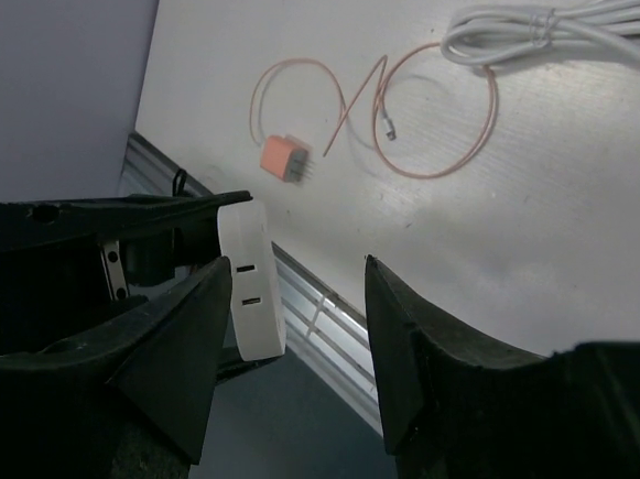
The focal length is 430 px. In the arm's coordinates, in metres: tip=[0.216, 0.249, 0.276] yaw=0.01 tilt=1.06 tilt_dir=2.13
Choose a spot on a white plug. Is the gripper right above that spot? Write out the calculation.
White plug: pixel (245, 241)
Spot straight below the gripper: (534, 226)
Offset right in the picture: about -0.026 m
Offset up in the picture: about 0.007 m (as if seen from straight overhead; perspective puts the point's pixel below the landing spot)
Picture right, in the arm's axes = (cos(yaw), sin(yaw)) = (cos(0.01), sin(0.01)) = (1.000, 0.010)
Picture up, in the arm's axes = (-sin(yaw), cos(yaw)) = (-0.010, 1.000)
Move = offset right * picture right + offset up * picture up = -0.026 * (1.000, 0.010) + 0.007 * (-0.010, 1.000) = (-0.026, 0.007) m
New position = tip + move = (0.216, 0.249) + (-0.026, 0.007) = (0.190, 0.256) m
Distance to move = sqrt((-0.026)^2 + 0.007^2) = 0.027 m
Lined up (within 0.02 m)? 0.027 >= 0.02, so no
